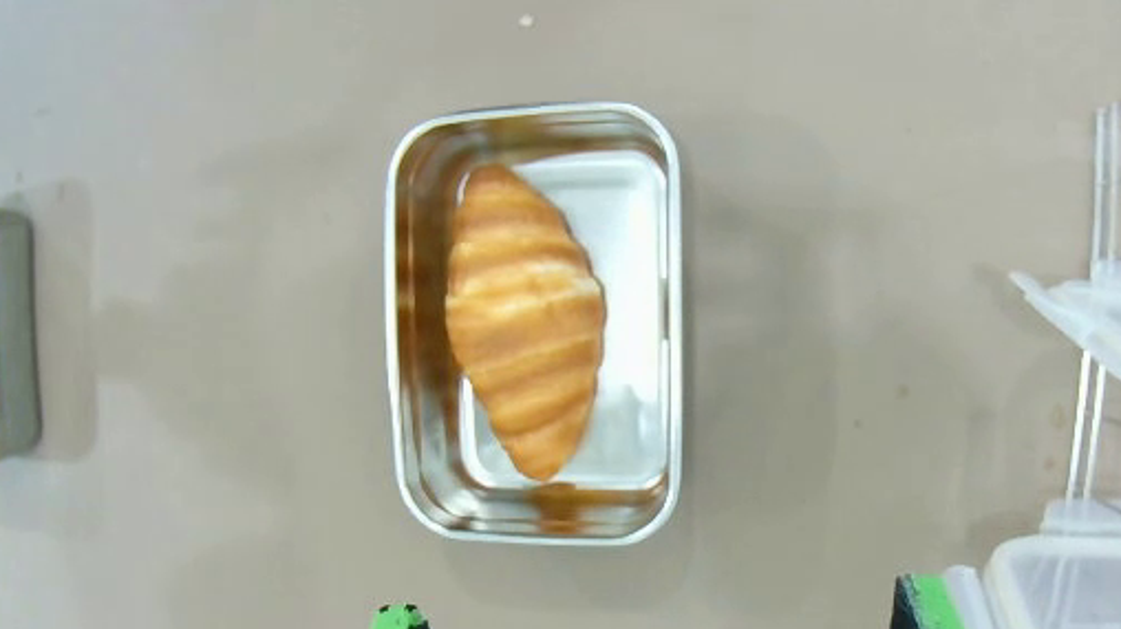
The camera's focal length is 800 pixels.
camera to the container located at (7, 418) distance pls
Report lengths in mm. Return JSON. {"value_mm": 392}
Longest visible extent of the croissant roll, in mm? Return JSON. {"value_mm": 135}
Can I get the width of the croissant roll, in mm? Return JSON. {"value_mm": 70}
